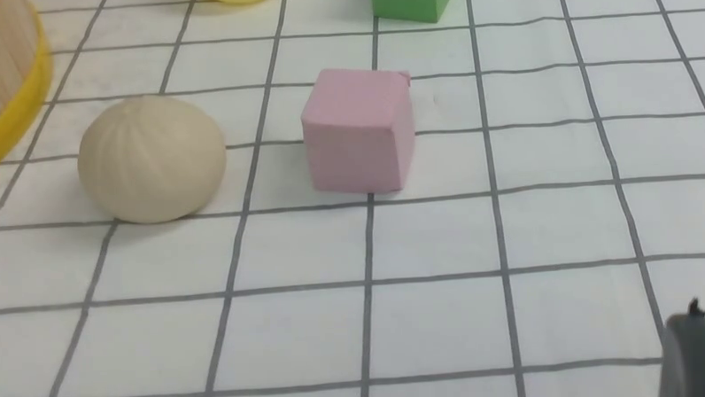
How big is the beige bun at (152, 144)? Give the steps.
Physical span ≈ 4.7 cm
Edge pixels: (152, 95), (152, 223)
Apparent span = 223 − 95 = 128 px
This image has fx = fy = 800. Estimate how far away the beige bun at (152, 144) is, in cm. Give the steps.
Depth = focal length × physical span ÷ apparent span = 800 × 4.7 ÷ 128 = 29.4 cm
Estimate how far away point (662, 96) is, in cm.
34.7
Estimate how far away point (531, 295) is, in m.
0.272
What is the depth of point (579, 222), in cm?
29.5
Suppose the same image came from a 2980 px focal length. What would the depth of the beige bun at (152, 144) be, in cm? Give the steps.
Depth = focal length × physical span ÷ apparent span = 2980 × 4.7 ÷ 128 = 109.4 cm
